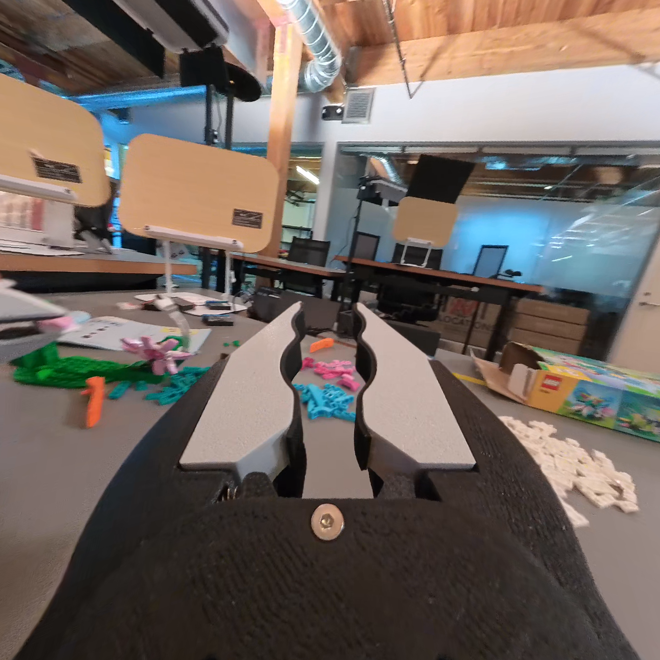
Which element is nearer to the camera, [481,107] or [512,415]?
[512,415]

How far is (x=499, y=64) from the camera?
299.7 centimetres

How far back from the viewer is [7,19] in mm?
3905

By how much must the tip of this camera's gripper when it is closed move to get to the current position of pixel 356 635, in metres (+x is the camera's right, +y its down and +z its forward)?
(0.004, 0.056, -0.115)

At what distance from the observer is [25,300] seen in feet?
0.449

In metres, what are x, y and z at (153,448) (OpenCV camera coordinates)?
(-0.043, 0.029, 0.067)

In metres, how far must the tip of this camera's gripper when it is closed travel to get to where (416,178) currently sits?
1.613

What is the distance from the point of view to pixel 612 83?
2.741m

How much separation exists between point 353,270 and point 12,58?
669.3cm

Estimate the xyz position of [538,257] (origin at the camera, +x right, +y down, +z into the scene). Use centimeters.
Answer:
(248.4, -85.9, 330.5)

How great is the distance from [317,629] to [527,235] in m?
4.203

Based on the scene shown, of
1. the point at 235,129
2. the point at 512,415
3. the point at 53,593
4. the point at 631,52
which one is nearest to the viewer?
the point at 53,593

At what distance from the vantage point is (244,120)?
4.108 meters

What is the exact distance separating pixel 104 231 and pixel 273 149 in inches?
104.30

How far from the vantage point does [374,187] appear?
5.465 feet

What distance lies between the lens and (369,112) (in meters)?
3.639

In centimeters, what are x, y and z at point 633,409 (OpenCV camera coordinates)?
(40.5, 10.6, 36.9)

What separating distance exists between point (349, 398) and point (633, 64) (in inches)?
179.07

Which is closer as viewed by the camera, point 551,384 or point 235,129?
point 551,384

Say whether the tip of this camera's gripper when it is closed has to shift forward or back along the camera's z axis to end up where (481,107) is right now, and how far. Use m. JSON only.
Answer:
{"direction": "forward", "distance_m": 3.028}

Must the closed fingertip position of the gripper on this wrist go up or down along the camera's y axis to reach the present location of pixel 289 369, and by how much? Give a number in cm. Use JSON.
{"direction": "down", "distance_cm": 2.8}

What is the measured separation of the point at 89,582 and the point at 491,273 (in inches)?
104.05

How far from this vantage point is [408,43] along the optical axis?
328.0cm

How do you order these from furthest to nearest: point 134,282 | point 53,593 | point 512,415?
point 134,282
point 512,415
point 53,593

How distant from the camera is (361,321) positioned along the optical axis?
118 millimetres

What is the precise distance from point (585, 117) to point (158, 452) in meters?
4.468

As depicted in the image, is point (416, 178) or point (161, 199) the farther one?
point (416, 178)
